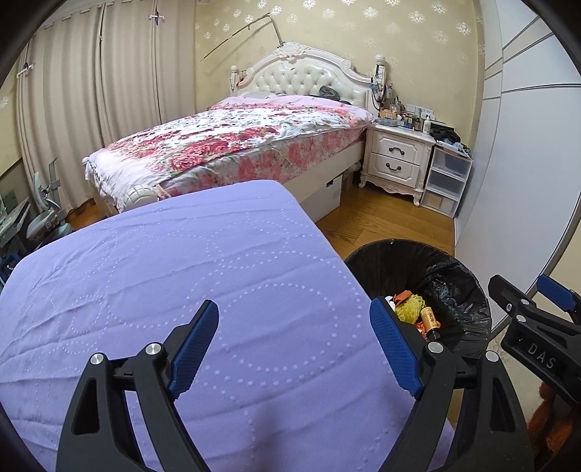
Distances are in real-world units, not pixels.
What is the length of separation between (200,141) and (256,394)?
787mm

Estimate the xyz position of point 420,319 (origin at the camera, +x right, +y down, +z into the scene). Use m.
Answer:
(0.230, 0.137, 0.339)

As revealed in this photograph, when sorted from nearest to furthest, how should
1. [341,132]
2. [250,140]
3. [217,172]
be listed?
[217,172], [250,140], [341,132]

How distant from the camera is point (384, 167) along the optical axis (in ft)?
5.076

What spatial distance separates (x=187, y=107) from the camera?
7.835 feet

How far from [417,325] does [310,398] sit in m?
0.299

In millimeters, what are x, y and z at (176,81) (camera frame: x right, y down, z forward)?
(-1527, -2113, 2017)

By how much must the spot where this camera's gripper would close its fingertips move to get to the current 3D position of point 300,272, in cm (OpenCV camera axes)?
(0.7, -0.6, 9.2)

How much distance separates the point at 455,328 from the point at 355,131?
1376 millimetres

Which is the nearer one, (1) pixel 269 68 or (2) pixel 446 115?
(2) pixel 446 115

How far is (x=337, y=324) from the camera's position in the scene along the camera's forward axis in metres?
0.176

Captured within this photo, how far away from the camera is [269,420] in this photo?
0.383ft

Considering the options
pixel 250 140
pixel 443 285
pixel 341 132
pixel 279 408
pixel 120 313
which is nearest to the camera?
pixel 279 408

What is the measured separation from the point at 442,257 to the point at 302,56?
2296mm

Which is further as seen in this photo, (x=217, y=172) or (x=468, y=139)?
(x=468, y=139)

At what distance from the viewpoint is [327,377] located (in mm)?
142

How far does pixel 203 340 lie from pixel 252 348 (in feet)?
0.273

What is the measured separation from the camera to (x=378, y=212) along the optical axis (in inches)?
58.46

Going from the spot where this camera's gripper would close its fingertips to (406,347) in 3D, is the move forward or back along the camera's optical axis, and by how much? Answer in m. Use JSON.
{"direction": "back", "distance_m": 0.060}

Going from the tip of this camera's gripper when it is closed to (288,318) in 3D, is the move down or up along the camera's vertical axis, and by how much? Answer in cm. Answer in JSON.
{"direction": "down", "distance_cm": 2.8}

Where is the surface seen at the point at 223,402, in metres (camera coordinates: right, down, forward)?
(-0.051, 0.115, 0.125)

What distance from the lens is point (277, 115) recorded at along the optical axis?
3.812ft

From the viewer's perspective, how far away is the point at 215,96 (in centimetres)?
253.6

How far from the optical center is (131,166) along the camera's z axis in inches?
19.58

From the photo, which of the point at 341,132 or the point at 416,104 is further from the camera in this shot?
the point at 416,104

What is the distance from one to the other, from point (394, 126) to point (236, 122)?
1.188 meters

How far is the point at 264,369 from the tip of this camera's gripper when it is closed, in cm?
6.6
